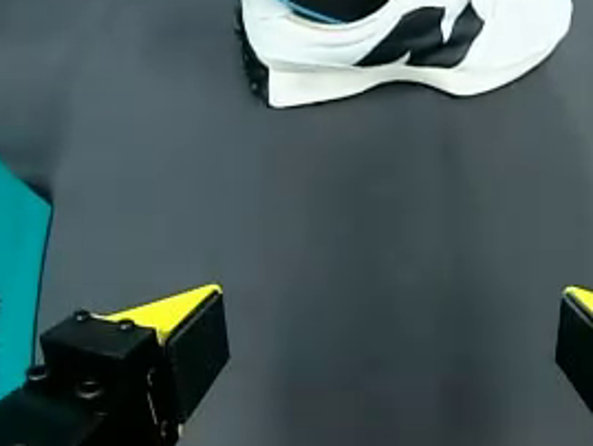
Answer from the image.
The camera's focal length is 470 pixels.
> I want the one farther from the camera, the shoe near <413, 20> or the spot at pixel <400, 85>.
The spot at pixel <400, 85>.
> The shoe near <413, 20> and the spot at pixel <78, 299>: distance? Roughly is fine. Spell it out.
Thirty-two centimetres.
> Between the spot at pixel <364, 85> and the spot at pixel <236, 391>, which is nearer the lens?
The spot at pixel <236, 391>.
> What's the distance between the spot at pixel <239, 345> and the spot at pixel <76, 166>? Roughly is fine. Spell it out.
Nineteen centimetres.
> whats closer to the camera the spot at pixel <239, 345> or the spot at pixel <117, 40>
The spot at pixel <239, 345>.
